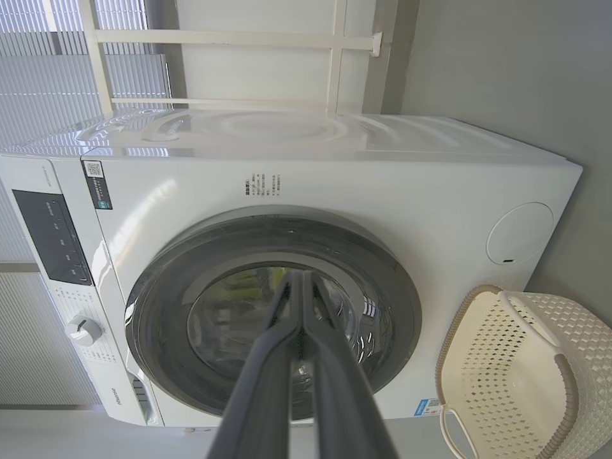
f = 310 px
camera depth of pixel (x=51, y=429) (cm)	164
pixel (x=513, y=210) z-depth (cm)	44
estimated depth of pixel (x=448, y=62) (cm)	76
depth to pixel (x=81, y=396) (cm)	171
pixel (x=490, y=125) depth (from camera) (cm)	61
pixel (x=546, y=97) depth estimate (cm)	50
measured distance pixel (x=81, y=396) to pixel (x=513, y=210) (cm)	224
